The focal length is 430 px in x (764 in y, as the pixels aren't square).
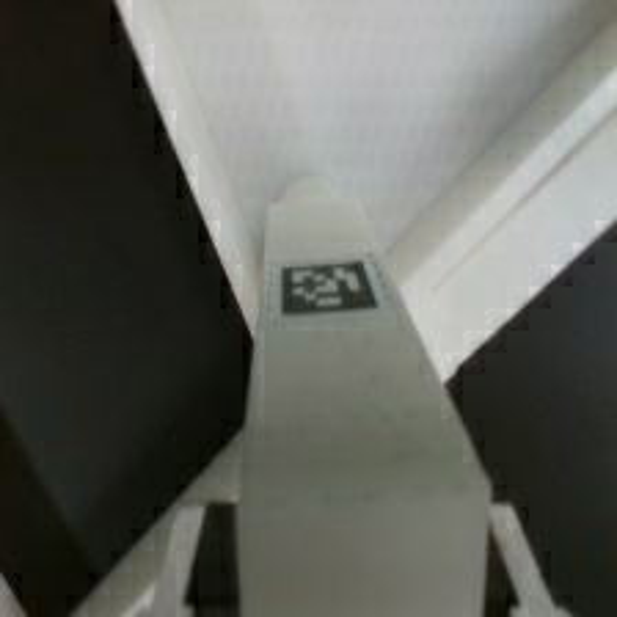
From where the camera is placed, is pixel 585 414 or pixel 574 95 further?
pixel 585 414

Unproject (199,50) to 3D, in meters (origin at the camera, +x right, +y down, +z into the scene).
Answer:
(-0.042, -0.053, 0.162)

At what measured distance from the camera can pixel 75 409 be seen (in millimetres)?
188

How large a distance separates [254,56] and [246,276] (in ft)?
0.158

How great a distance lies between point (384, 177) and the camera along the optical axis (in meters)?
0.176

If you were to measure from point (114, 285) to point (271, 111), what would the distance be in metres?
0.076

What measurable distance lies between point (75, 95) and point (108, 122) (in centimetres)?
1.3

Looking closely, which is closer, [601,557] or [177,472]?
[177,472]

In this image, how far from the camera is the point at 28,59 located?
0.527ft

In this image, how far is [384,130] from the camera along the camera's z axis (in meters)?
0.172

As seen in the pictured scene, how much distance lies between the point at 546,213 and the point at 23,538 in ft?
0.762

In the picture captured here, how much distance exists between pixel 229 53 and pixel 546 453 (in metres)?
0.175

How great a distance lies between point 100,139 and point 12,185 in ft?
0.119

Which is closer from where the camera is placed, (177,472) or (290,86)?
(290,86)

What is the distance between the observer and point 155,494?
19.8 cm

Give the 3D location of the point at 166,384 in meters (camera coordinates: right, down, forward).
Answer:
(-0.063, 0.020, 0.188)

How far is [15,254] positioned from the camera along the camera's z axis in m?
0.174

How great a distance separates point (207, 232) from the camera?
0.177 m

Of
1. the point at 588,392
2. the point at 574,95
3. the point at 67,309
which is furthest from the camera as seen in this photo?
the point at 588,392

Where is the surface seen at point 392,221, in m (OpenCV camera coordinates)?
(0.033, -0.019, 0.180)

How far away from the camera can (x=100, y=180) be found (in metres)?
0.170

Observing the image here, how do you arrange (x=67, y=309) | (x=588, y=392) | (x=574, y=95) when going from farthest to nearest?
(x=588, y=392)
(x=67, y=309)
(x=574, y=95)

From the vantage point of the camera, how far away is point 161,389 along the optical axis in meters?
0.188
